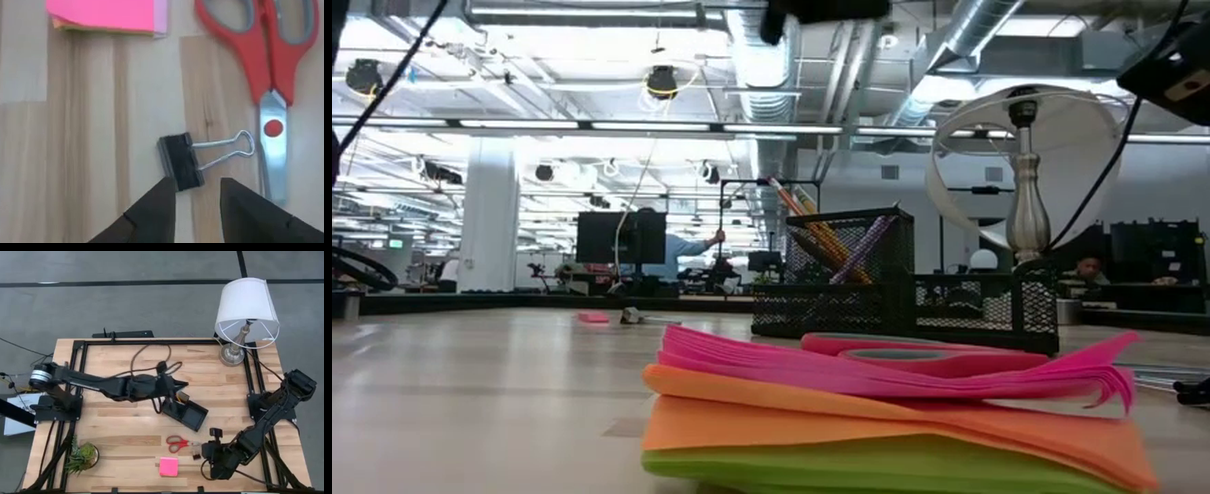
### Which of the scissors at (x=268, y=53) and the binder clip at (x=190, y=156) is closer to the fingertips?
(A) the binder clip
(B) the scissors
(A)

